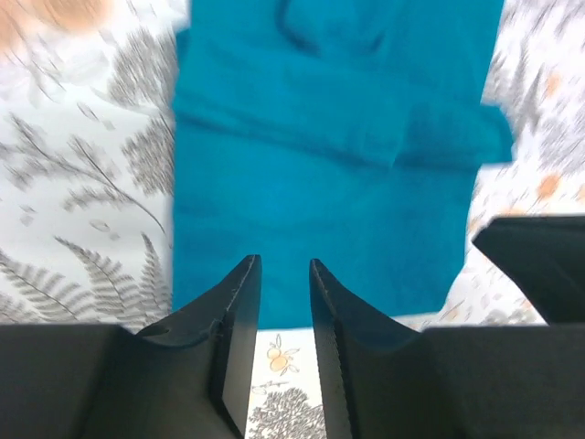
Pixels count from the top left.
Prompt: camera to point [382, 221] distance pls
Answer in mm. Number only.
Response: 238

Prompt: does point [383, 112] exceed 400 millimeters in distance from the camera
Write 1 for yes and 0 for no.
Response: 0

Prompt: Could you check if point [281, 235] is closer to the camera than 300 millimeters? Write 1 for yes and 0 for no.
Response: 1

